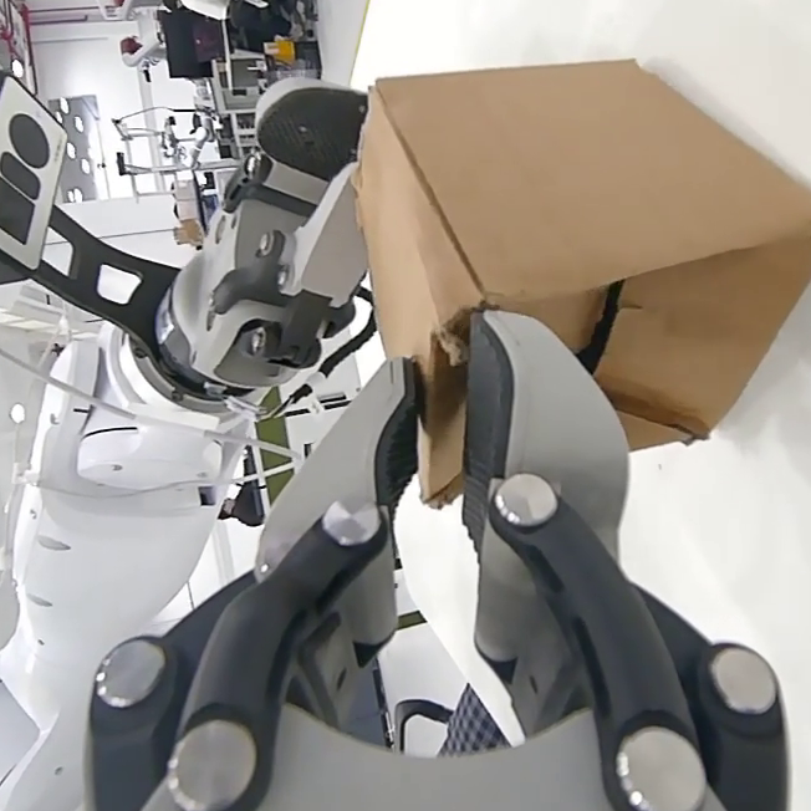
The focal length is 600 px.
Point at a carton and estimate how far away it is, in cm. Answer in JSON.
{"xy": [580, 202], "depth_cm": 12.5}
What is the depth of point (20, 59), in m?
5.285
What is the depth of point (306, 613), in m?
0.074
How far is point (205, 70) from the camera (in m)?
3.052
